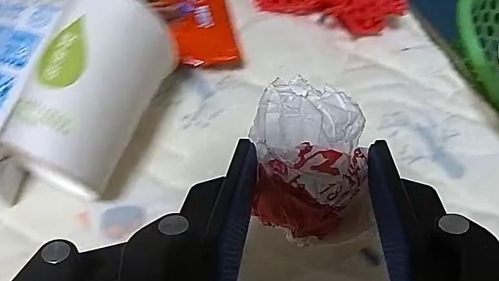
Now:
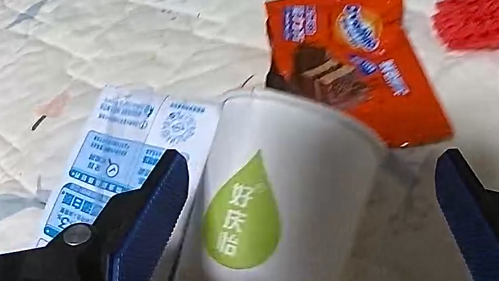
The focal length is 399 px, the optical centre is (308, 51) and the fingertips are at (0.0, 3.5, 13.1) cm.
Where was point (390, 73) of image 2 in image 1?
[203, 13]
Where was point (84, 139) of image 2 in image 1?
out of view
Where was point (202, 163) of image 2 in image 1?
[49, 35]
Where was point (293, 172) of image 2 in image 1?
[103, 33]
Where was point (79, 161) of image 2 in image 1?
out of view
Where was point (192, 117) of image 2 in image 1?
[49, 14]
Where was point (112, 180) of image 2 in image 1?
out of view
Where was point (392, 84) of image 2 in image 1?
[200, 20]
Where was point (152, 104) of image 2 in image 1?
[25, 4]
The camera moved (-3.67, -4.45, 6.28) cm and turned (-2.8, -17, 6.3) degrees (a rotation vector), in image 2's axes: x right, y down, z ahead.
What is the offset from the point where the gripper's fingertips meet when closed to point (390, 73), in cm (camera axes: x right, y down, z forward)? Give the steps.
In image 1: (203, 13)
Lens distortion: small
With the camera's turn undone = (203, 13) rotated by (2.8, 17, -6.3) degrees = (319, 0)
Disparity in y = 0 - 73 = -73 px
Pixels from centre = 0 - 51 = -51 px
Depth = (focal length * move down - pixels from centre * move ahead) / disparity = (399 * (-4.45) - (-51) * 6.28) / (-73) = (-1775.55 - (-320.28)) / (-73) = -1455.27 / (-73) = 19.9 cm
Right of the camera = (x - centre x) * depth / focal length = (390 - 308) * 19.9 / 399 = 4.1 cm
Down from the camera = (y - centre y) * depth / focal length = (73 - 51) * 19.9 / 399 = 1.1 cm
Offset = (right, down, depth) - fingertips = (4.1, 1.1, 19.9) - (0.0, 3.5, 13.1) = (4.1, -2.4, 6.8) cm
Between the fingers? no
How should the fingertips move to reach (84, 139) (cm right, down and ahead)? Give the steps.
In image 1: out of view, so can't triangulate
Depth ~ 15.0 cm
Right of the camera ~ -9.7 cm
Down from the camera ~ 3.8 cm
Offset = (right, down, depth) - fingertips = (-9.7, 3.8, 15.0) - (0.0, 3.5, 13.1) = (-9.7, 0.3, 1.9) cm
Between the fingers? no
